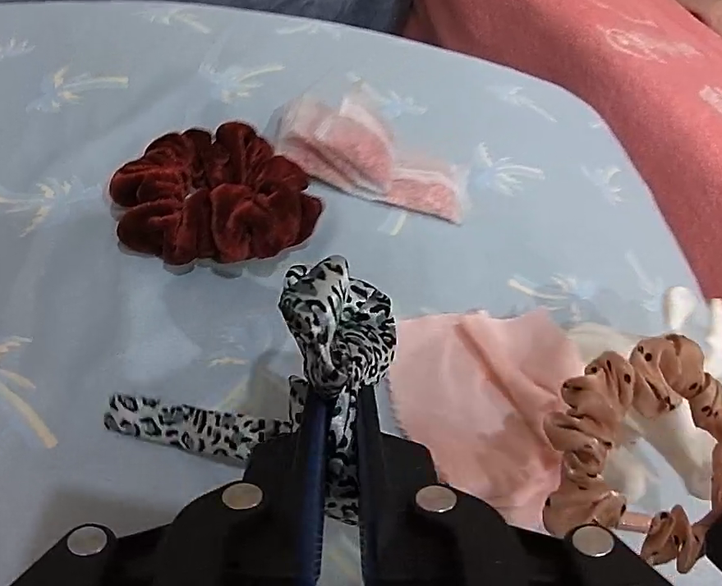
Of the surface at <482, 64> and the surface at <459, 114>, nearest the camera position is the surface at <459, 114>.
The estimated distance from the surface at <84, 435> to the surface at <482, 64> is 367 mm.
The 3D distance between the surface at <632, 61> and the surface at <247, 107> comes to 375 mm.
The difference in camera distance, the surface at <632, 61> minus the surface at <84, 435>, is 253 mm.
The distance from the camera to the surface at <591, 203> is 301 mm.
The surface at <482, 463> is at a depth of 180 mm.
